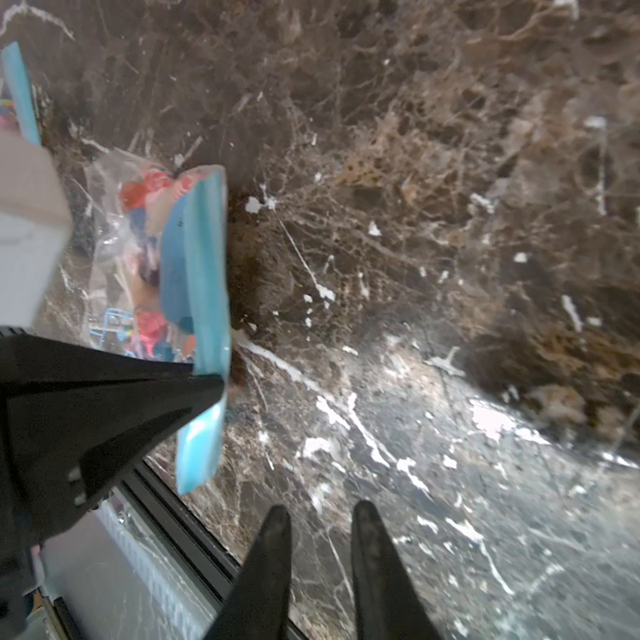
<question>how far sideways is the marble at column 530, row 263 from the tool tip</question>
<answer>Right: 2.5 in.</answer>
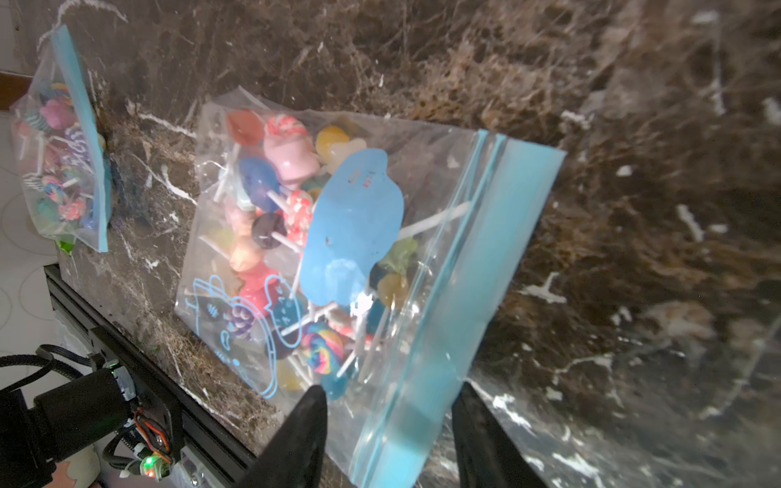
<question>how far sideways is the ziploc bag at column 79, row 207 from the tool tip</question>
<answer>Left: 11.1 in.</answer>
